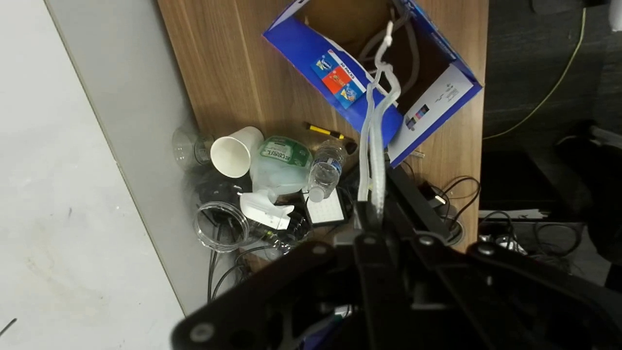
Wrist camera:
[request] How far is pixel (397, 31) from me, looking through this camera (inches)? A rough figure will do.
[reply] 26
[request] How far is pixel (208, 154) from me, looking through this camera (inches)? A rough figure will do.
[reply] 31
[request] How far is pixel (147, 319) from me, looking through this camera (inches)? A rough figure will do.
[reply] 27
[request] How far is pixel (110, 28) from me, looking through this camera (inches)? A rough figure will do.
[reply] 24
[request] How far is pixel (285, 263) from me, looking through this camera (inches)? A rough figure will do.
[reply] 4
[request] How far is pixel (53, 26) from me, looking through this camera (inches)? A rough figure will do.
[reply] 20
